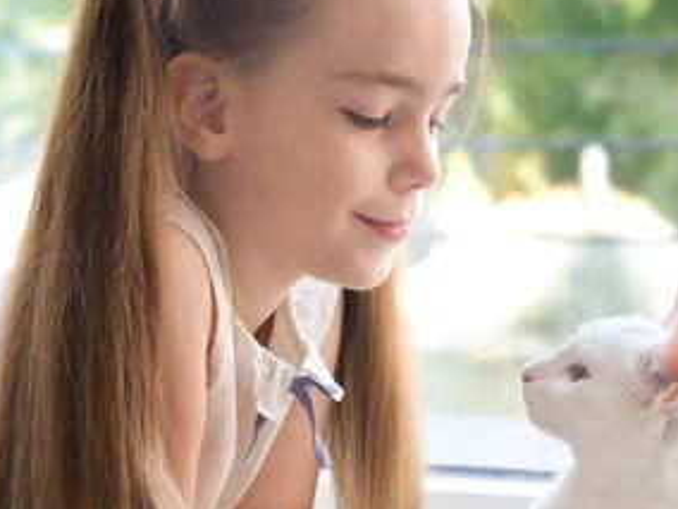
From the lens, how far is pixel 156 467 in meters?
0.93

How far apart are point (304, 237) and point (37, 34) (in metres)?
1.09

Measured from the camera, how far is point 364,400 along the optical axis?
125cm

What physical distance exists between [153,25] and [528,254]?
87 cm

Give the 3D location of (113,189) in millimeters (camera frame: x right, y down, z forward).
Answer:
(-155, -44, 975)

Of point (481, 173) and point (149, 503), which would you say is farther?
point (481, 173)

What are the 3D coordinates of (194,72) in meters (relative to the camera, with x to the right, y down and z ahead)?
(-0.10, -0.13, 1.03)

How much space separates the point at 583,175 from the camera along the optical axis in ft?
5.85

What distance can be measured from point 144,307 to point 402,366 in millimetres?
356

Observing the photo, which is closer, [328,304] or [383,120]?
[383,120]

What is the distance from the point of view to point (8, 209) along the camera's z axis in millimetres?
1917

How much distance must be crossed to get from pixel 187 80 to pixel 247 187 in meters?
0.09

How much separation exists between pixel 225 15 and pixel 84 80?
0.11m

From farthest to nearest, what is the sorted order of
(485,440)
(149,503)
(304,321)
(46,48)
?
(46,48)
(485,440)
(304,321)
(149,503)

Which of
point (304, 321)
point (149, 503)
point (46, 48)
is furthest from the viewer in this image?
point (46, 48)

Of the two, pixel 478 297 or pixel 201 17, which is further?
pixel 478 297

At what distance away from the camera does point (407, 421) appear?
1248 mm

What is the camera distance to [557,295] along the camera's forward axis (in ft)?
5.68

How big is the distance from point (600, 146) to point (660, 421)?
960mm

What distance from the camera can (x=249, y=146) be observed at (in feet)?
3.38

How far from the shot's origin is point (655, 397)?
2.80 ft

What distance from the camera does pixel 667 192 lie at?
175 cm

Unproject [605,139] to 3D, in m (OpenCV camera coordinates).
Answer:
(0.33, -0.14, 1.78)
